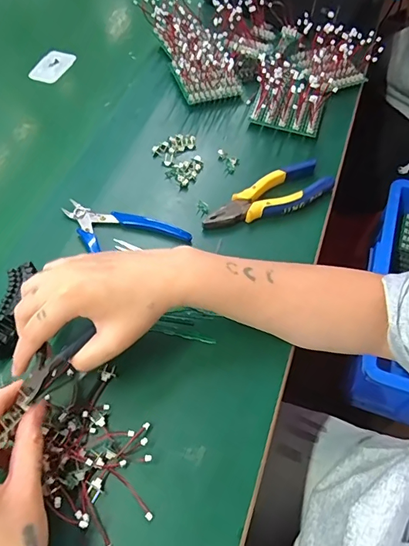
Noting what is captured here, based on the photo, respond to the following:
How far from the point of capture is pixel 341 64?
23.16 inches

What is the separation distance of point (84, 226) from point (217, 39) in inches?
12.05

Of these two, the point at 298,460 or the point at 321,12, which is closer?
the point at 298,460

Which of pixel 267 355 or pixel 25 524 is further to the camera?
pixel 267 355

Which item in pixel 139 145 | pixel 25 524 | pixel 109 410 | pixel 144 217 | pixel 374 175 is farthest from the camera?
pixel 374 175

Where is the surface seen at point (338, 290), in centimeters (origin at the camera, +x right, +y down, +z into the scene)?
(11.8, 1.6, 37.7)

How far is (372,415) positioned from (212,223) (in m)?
0.46

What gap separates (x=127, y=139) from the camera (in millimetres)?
529

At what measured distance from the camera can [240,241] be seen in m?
0.47

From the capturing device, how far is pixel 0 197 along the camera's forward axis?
482 mm

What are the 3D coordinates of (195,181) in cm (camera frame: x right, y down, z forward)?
(-1.0, -10.8, 50.4)

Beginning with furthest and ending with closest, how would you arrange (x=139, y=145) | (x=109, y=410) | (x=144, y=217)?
(x=139, y=145) → (x=144, y=217) → (x=109, y=410)

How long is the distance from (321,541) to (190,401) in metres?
0.19

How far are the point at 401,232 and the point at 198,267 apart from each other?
583 mm

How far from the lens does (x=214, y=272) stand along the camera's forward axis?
1.135 ft

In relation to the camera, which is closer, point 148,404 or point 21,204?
point 148,404

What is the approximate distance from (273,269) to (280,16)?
1.417 feet

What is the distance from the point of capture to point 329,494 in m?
0.43

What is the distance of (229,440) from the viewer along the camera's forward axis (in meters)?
0.35

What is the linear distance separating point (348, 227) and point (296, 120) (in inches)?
19.19

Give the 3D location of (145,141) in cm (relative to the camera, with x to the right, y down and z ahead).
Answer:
(-7.2, -16.2, 52.8)

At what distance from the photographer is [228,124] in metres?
0.55

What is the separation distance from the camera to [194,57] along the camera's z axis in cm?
52.9
